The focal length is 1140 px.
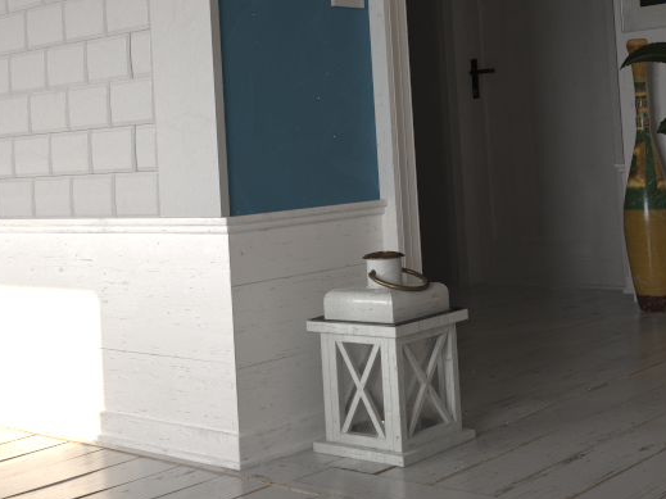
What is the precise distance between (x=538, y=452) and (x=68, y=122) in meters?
1.52

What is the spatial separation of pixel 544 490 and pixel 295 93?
115 cm

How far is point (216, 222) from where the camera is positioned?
9.01 feet

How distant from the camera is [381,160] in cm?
314

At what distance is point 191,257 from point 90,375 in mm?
563

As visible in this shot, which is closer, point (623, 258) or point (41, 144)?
point (41, 144)

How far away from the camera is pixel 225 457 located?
2.82 meters

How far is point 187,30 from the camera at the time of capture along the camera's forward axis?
2754 mm

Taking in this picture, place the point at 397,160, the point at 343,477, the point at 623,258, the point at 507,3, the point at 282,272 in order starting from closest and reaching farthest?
the point at 343,477
the point at 282,272
the point at 397,160
the point at 623,258
the point at 507,3

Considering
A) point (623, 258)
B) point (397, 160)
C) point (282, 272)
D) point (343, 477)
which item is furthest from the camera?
point (623, 258)

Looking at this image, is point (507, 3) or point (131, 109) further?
point (507, 3)

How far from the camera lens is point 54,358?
3.32 meters

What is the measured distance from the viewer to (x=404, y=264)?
10.3ft

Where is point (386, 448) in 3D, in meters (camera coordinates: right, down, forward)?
(0.13, 0.46, 2.76)

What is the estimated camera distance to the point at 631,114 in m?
4.86

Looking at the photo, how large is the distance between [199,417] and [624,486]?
41.3 inches

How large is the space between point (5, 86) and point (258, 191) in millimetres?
981

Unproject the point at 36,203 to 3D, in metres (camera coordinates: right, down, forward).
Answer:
(-0.84, -0.13, 3.27)

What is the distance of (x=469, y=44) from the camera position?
586cm

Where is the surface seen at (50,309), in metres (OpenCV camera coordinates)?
(-0.80, 0.16, 3.31)

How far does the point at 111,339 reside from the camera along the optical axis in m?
3.13

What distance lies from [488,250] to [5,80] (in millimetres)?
3174

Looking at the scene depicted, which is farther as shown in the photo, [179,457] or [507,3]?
[507,3]
